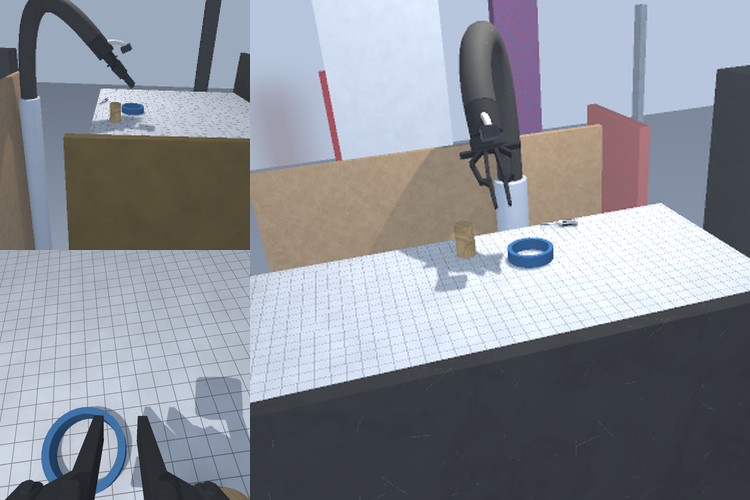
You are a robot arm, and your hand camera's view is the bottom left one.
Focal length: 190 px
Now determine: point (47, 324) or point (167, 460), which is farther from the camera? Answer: Point (47, 324)
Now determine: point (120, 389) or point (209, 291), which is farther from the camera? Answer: Point (209, 291)
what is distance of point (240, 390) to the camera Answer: Around 252 mm
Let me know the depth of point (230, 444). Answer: Around 223 mm
